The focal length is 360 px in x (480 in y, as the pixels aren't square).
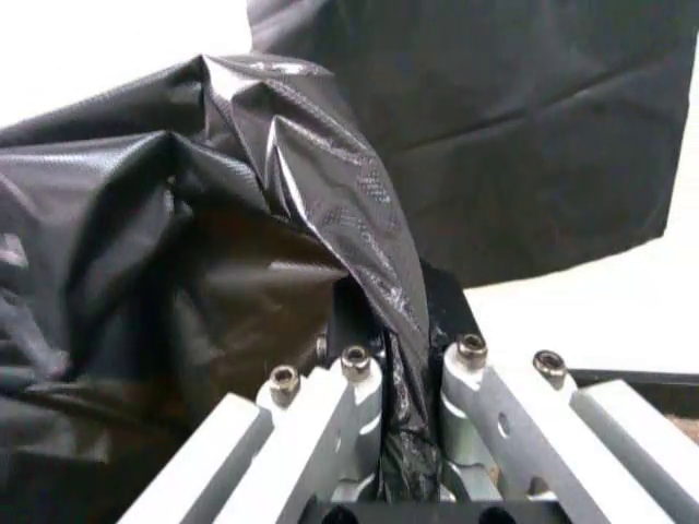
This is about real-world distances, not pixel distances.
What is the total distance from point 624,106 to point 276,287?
0.27m

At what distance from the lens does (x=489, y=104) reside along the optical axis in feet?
0.83

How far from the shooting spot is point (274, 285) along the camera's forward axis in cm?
13.7

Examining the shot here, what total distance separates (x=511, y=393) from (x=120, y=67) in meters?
0.43

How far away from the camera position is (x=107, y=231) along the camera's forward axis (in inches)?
5.01

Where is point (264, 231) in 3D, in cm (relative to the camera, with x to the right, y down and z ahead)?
(-2.9, -0.9, 13.0)

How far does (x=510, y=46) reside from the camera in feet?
0.78

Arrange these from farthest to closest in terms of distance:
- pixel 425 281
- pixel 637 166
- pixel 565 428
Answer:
pixel 637 166 > pixel 425 281 > pixel 565 428

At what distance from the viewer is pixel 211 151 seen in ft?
0.40

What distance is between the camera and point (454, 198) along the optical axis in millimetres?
294

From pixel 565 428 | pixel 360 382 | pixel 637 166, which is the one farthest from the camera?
pixel 637 166

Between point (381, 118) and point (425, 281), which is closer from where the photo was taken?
point (425, 281)

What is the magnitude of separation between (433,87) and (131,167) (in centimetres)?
20.4

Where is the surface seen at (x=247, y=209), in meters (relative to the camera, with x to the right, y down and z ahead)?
(-0.035, -0.015, 0.126)

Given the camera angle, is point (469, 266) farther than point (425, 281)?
Yes

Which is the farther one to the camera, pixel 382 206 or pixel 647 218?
pixel 647 218

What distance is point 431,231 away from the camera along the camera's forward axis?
0.32 metres

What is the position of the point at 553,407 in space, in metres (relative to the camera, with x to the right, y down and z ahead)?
(0.040, 0.021, 0.068)

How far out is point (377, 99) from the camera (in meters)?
0.27

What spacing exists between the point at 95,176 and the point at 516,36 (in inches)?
9.74

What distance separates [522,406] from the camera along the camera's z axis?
6.9cm

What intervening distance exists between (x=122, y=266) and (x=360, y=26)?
0.20 m

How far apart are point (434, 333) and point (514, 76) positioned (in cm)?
20.7
